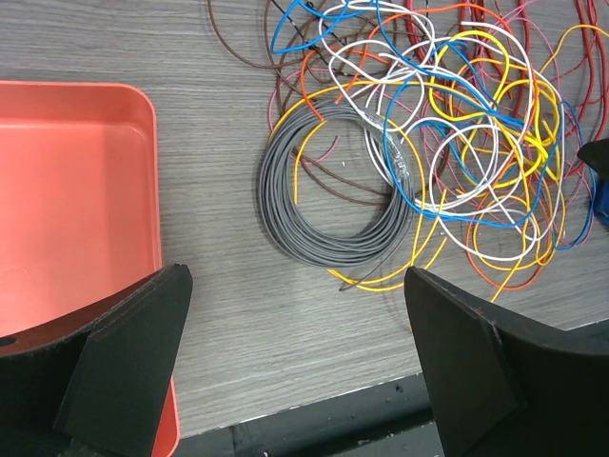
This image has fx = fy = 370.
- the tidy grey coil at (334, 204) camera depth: 28 cm
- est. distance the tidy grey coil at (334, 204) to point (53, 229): 18 cm
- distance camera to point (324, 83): 27 cm
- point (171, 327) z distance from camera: 13 cm
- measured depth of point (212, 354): 24 cm
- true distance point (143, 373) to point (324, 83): 23 cm
